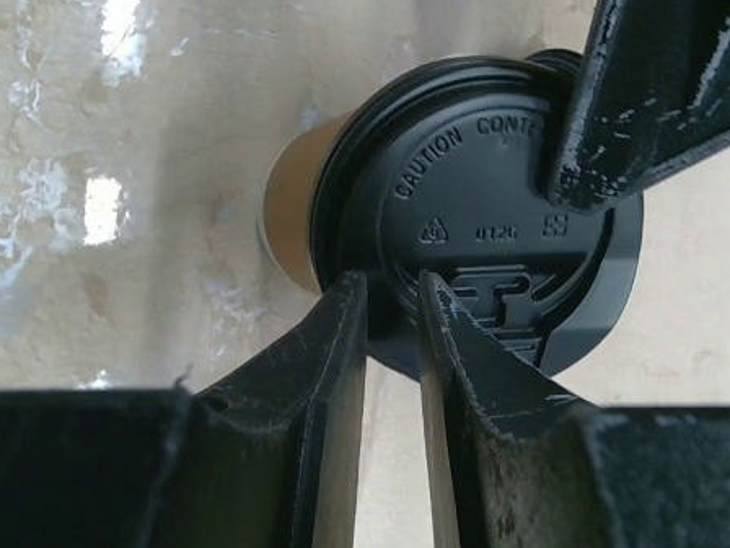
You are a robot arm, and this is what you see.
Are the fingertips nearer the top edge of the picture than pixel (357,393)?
yes
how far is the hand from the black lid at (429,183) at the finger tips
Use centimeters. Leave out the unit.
2.6
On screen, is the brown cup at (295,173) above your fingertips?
yes
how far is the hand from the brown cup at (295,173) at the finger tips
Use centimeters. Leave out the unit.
8.0
